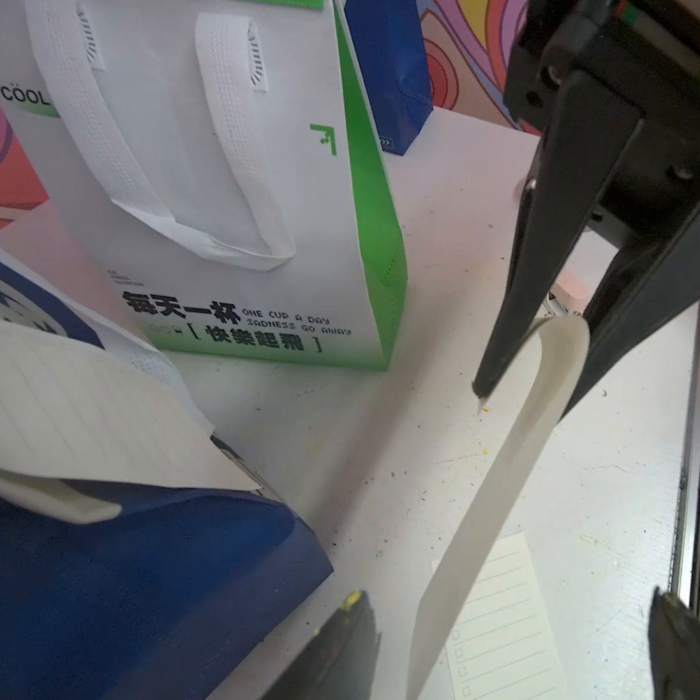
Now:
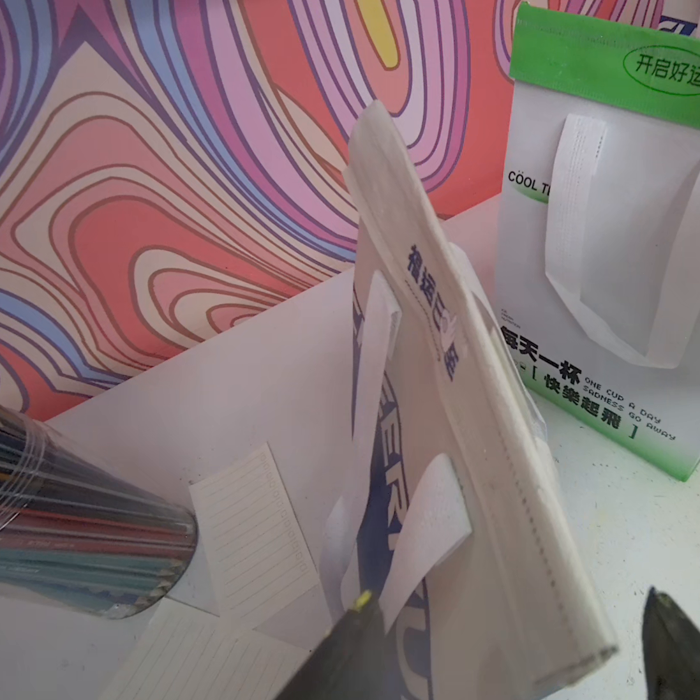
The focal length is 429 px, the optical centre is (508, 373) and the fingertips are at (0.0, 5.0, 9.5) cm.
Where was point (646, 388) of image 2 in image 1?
[296, 292]
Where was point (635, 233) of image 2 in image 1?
[185, 127]
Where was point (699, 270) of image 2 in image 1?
[251, 142]
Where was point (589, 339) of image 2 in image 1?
[208, 261]
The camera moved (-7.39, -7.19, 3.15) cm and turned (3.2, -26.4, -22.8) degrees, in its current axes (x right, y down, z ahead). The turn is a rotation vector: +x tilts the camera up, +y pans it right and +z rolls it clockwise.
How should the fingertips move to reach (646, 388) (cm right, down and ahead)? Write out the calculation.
Same point in image 1: (296, 292)
Lens distortion: small
Without the rotation = (296, 292) rotated by (-3.2, 26.4, 22.8) degrees = (543, 291)
Disparity in x = 543 − 646 = -103 px
Pixels from centre = 543 − 508 = 35 px
Depth = (focal length × move right − pixels from centre × move ahead) / disparity = (429 × (-7.39) − 35 × 3.15) / (-103) = (-3170.31 − 110.25) / (-103) = -3280.56 / (-103) = 31.9 cm
Right of the camera = (x − centre x) × depth / focal length = (646 − 508) × 31.9 / 429 = 10.3 cm
Down from the camera = (y − centre y) × depth / focal length = (388 − 373) × 31.9 / 429 = 1.1 cm
Offset = (right, down, depth) − fingertips = (10.3, 1.1, 31.9) − (0.0, 5.0, 9.5) = (10.3, -3.9, 22.4) cm
Between the fingers? no
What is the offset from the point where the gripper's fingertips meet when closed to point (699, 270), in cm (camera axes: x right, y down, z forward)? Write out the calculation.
Same point in image 1: (251, 142)
Lens distortion: small
Without the rotation = (251, 142) rotated by (-3.2, 26.4, 22.8) degrees = (560, 158)
Disparity in x = 560 − 699 = -139 px
Pixels from centre = 560 − 508 = 52 px
Depth = (focal length × move right − pixels from centre × move ahead) / disparity = (429 × (-7.39) − 52 × 3.15) / (-139) = (-3170.31 − 163.8) / (-139) = -3334.11 / (-139) = 24.0 cm
Right of the camera ≈ 10.7 cm
Down from the camera ≈ -5.4 cm
Offset = (right, down, depth) − fingertips = (10.7, -5.4, 24.0) − (0.0, 5.0, 9.5) = (10.7, -10.4, 14.5) cm
Between the fingers? no
